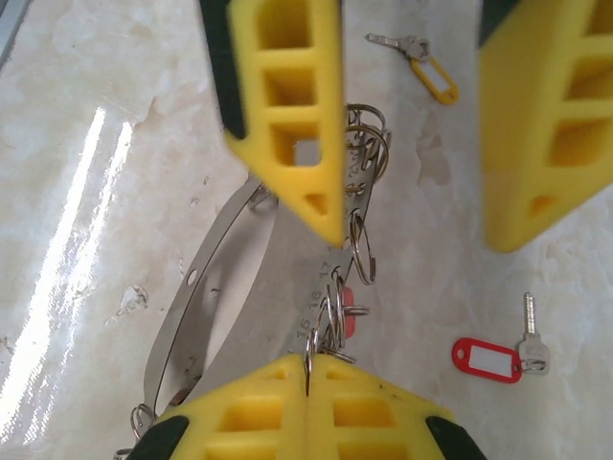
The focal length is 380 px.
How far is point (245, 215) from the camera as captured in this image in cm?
22.8

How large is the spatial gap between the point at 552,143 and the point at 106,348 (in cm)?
20.8

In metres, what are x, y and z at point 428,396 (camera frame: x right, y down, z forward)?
(0.074, 0.098, 0.226)

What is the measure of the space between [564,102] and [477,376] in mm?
209

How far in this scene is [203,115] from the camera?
9.40 inches

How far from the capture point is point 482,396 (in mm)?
234

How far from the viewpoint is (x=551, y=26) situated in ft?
0.232

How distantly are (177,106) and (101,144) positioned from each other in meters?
0.051

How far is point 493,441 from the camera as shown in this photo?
22.8 centimetres

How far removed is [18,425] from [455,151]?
0.307 m

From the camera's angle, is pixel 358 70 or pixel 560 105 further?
pixel 358 70

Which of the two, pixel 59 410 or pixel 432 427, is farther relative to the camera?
pixel 59 410

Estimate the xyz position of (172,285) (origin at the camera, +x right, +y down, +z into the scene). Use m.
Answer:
(-0.074, 0.028, 0.208)

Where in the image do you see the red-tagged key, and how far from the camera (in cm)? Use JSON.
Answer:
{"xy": [490, 359], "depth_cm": 23.9}

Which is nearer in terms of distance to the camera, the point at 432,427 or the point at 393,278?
the point at 432,427

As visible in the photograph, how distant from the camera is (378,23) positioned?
0.293 meters

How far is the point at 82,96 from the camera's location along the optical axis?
224 mm

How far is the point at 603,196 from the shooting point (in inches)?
11.89
